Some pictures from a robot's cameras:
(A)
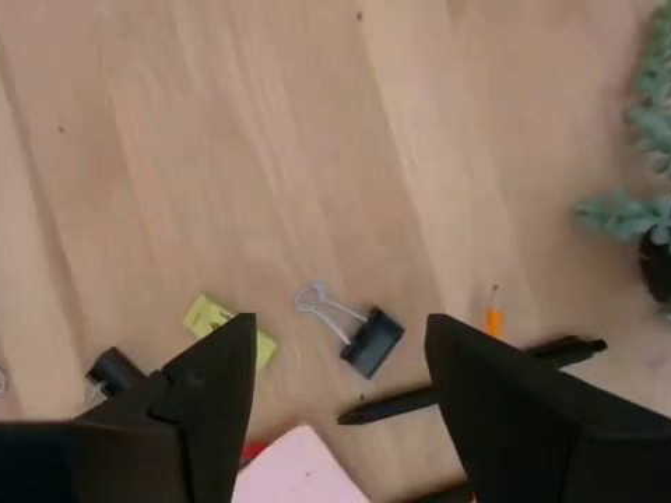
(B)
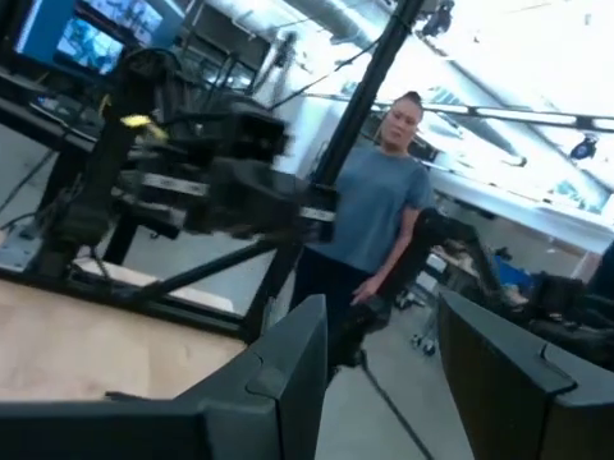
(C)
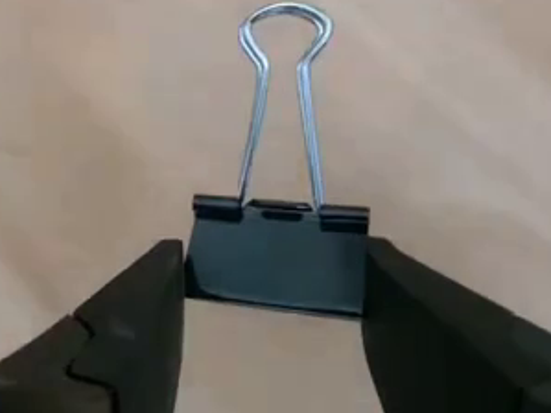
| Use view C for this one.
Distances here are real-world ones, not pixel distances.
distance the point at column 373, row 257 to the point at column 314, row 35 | 3.1 inches |
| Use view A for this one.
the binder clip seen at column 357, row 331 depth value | 9.4 inches |
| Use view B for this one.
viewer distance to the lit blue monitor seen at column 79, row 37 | 48.3 inches |
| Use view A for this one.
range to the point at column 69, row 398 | 9.0 inches |
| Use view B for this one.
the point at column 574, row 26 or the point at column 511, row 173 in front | The point at column 574, row 26 |
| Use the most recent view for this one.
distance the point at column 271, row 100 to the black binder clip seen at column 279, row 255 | 2.5 inches |
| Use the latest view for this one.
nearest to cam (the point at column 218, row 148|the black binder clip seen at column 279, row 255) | The black binder clip seen at column 279, row 255 |
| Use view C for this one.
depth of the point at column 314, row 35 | 6.2 inches |
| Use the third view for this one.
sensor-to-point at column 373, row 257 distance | 3.9 inches |
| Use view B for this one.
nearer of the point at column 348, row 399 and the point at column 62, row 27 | The point at column 62, row 27 |
